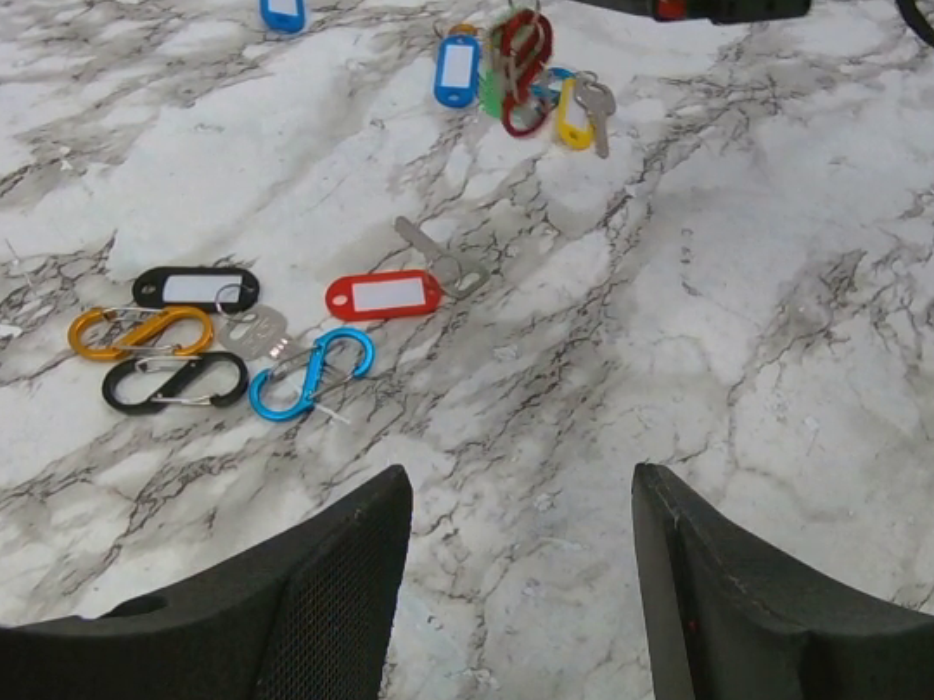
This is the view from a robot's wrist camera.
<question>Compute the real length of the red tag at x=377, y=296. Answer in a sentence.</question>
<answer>The actual length of the red tag at x=377, y=296 is close to 49 millimeters.</answer>
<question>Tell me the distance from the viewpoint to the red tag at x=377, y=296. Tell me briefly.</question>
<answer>The depth of the red tag at x=377, y=296 is 292 millimeters.</answer>
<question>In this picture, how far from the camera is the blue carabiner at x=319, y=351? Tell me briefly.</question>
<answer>The depth at the blue carabiner at x=319, y=351 is 271 millimeters.</answer>
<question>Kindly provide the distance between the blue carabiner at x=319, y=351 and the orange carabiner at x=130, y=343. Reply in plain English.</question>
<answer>Straight-line distance, the blue carabiner at x=319, y=351 to the orange carabiner at x=130, y=343: 71 millimeters.</answer>
